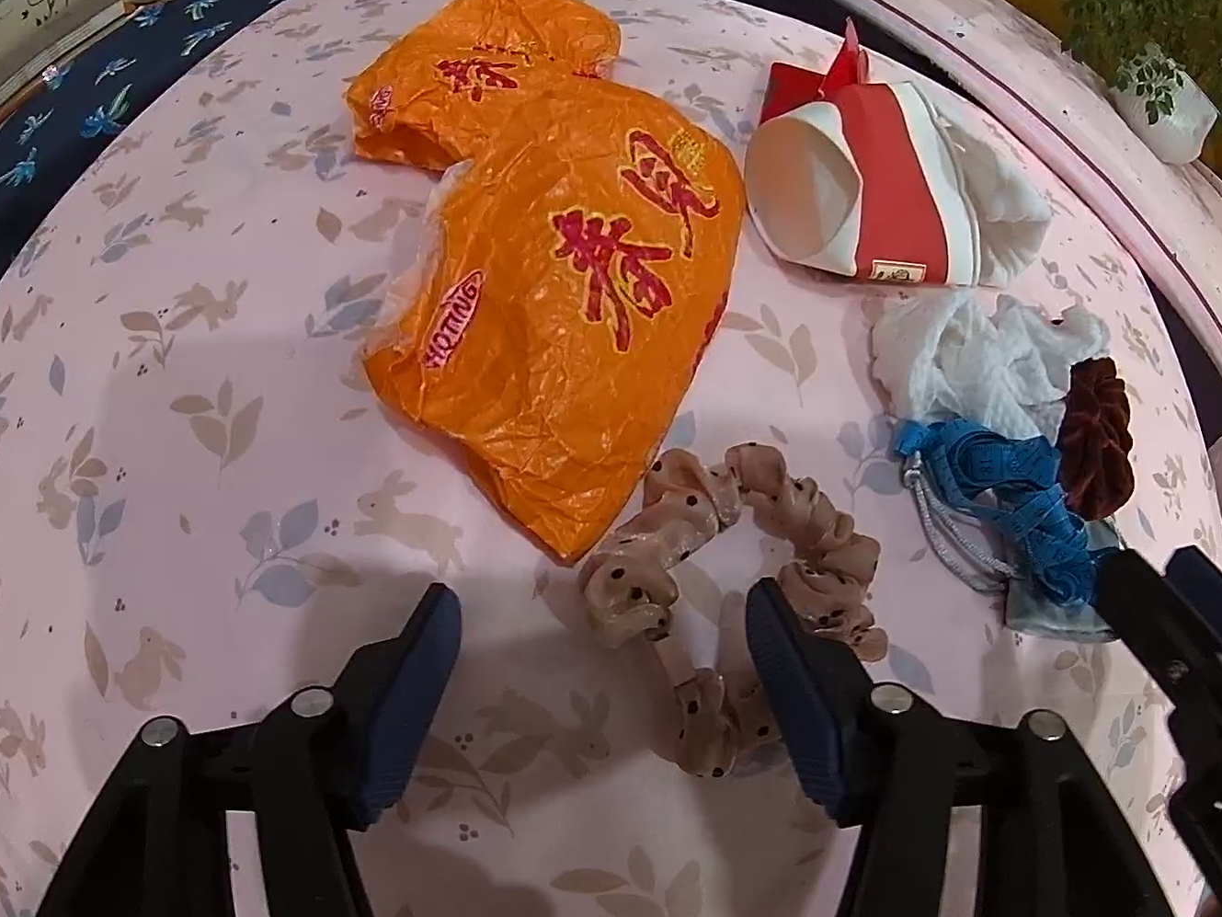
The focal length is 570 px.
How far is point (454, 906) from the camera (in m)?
0.09
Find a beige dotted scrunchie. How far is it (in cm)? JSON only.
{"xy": [692, 500], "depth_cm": 13.0}
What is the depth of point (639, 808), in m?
0.11
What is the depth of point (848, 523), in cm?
13.0
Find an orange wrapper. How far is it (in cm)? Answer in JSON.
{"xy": [550, 342], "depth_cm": 11.9}
